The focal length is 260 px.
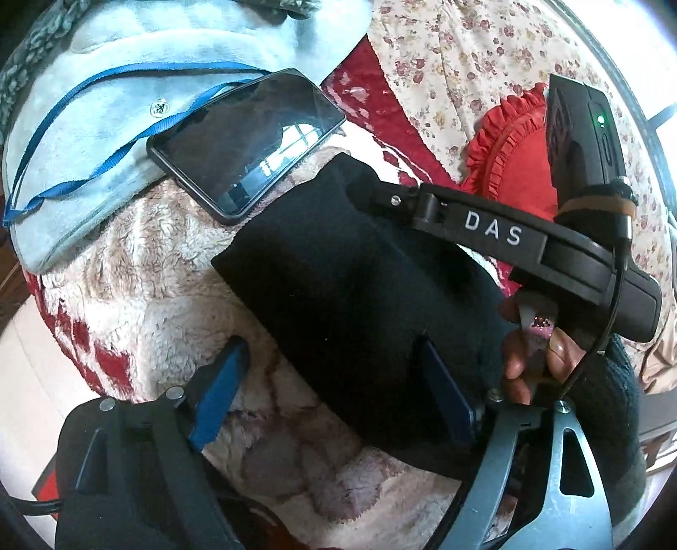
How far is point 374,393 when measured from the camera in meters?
0.116

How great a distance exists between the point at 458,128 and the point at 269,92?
378 mm

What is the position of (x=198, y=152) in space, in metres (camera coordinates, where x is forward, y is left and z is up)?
(0.120, 0.077, 0.070)

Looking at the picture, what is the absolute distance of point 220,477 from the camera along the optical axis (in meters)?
0.095

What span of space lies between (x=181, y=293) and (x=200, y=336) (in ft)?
0.073

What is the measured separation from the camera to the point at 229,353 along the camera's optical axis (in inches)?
3.79

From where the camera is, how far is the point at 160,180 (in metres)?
0.119

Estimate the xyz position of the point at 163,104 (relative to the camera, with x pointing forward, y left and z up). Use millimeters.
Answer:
(108, 106, 107)

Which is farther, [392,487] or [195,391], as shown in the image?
[392,487]

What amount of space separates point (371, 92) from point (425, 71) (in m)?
0.203

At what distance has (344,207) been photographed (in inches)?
5.61

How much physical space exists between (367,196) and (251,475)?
16.7 centimetres

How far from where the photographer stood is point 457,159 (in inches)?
16.20

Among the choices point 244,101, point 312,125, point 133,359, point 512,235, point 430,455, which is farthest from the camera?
point 312,125

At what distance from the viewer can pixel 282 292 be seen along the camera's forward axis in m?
0.115

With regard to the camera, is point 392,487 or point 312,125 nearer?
point 392,487

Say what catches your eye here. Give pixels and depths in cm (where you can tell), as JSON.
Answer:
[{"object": "floral sheet", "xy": [465, 54]}, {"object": "light blue fleece jacket", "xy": [105, 118]}, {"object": "blue strap", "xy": [65, 103]}, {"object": "dark phone", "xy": [249, 143], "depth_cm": 14.2}, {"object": "red frilled cushion", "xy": [516, 156], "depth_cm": 29.5}, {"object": "black pants", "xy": [359, 287]}]

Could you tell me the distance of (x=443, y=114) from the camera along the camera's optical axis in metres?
0.381
